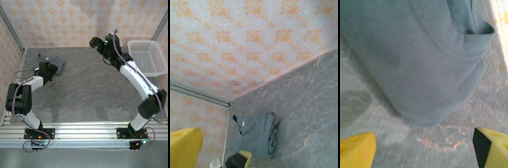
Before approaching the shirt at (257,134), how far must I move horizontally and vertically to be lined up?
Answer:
5.0 cm to the left / 32.0 cm down
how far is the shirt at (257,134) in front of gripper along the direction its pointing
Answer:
Around 30.1 cm
